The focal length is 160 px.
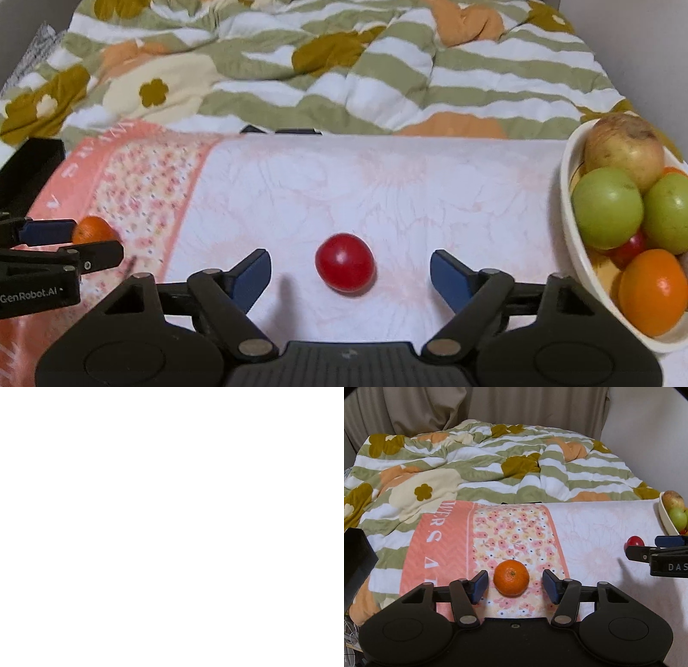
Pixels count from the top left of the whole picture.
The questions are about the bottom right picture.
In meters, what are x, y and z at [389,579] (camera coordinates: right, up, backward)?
(-0.350, -0.118, -0.330)

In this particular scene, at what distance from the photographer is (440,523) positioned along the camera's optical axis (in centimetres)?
20.2

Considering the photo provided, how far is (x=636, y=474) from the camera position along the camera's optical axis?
2.681 feet

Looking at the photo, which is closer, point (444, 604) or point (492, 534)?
point (444, 604)

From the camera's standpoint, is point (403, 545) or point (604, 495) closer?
point (403, 545)

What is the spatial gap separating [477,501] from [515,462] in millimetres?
244

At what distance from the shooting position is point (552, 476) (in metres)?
0.51

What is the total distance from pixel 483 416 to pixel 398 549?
109.8cm

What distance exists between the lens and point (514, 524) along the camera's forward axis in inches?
8.36

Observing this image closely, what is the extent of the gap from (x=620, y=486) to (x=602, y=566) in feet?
1.74

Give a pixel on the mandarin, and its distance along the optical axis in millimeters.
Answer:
(511,578), 145 millimeters

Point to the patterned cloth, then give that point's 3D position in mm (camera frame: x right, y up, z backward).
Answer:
(591, 533), at (109, 5, -215)

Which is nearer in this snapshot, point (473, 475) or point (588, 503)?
point (588, 503)

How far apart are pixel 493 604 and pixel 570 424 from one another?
4.928ft

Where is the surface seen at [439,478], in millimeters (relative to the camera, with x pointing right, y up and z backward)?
(-272, 211, -501)

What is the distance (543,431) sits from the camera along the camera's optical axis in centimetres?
87.6

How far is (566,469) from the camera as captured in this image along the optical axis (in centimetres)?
65.9

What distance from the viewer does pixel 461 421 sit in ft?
3.01

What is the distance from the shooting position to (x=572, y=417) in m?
1.04
